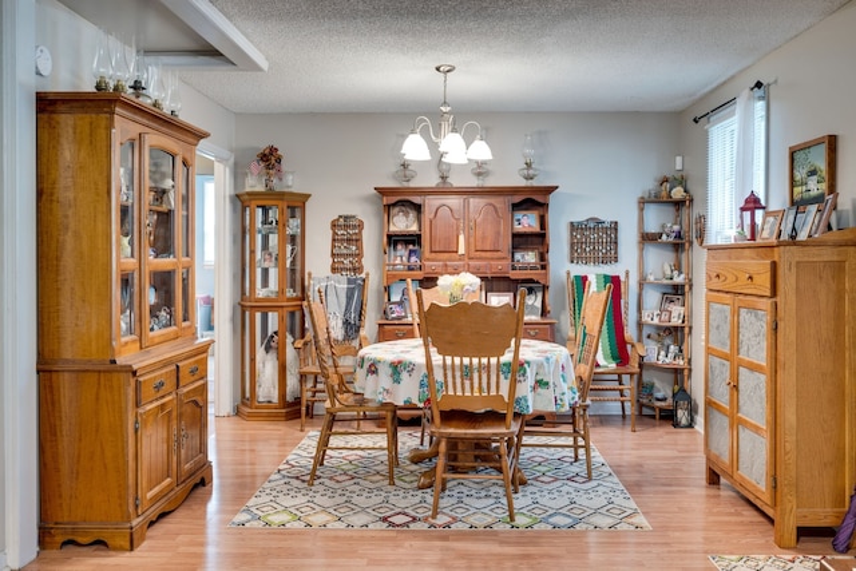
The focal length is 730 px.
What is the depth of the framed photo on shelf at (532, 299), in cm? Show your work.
Opposite edges: (532, 283), (534, 319)
Real size ~ 30.2 cm
Size in the image = sqrt((534 - 532)**2 + (319 - 283)**2) = 36 px
Distance = focal length * real size / size in the image = 730 * 30.2 / 36 = 612.4 cm
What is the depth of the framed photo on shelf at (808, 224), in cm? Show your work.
Opposite edges: (815, 204), (802, 240)
Real size ~ 19.9 cm
Size in the image = sqrt((815 - 802)**2 + (240 - 204)**2) = 38 px
Distance = focal length * real size / size in the image = 730 * 19.9 / 38 = 382.3 cm
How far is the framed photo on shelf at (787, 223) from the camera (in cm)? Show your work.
Opposite edges: (789, 206), (787, 240)
Real size ~ 18.7 cm
Size in the image = sqrt((789 - 787)**2 + (240 - 206)**2) = 34 px
Distance = focal length * real size / size in the image = 730 * 18.7 / 34 = 401.5 cm
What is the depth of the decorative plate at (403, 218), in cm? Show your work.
Opposite edges: (388, 217), (418, 217)
Real size ~ 25.6 cm
Size in the image = 418 - 388 = 30 px
Distance = focal length * real size / size in the image = 730 * 25.6 / 30 = 622.9 cm
